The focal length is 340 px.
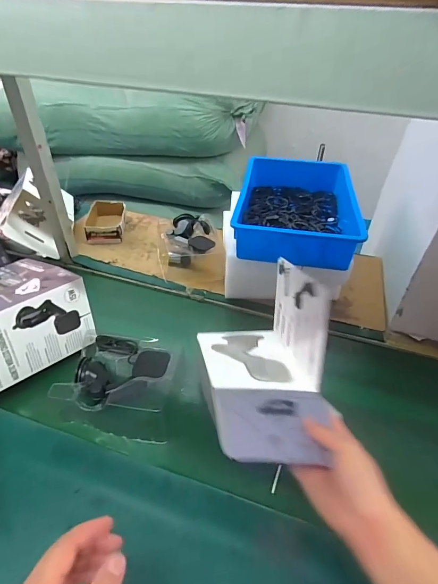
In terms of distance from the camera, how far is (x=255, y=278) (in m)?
0.778

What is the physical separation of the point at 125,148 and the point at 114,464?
163.0cm

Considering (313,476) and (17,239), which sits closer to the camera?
(313,476)

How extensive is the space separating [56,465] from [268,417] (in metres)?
0.365

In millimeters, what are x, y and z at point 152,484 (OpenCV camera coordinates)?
(-102, 293, 514)

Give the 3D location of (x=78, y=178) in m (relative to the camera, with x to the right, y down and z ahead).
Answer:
(-0.789, -0.639, 1.902)

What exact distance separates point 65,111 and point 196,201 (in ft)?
2.500

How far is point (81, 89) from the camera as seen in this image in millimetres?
1542

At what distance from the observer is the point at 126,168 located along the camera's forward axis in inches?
73.07

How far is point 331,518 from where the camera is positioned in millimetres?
371

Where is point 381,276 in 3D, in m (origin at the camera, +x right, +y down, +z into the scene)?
(0.461, -0.045, 0.959)

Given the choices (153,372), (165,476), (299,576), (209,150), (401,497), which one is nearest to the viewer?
(299,576)

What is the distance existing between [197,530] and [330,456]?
0.233 metres

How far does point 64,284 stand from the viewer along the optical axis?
0.622 metres

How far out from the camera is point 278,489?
0.524 m

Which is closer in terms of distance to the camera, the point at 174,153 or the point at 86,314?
the point at 86,314

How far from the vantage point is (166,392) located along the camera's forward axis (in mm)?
582

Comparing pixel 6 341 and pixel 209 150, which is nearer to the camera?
pixel 6 341

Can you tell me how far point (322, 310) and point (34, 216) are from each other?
1019mm

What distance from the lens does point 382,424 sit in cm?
79.1

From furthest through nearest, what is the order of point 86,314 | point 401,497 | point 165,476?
point 401,497
point 86,314
point 165,476

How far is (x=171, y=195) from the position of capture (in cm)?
188.1

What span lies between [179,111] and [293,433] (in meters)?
1.548
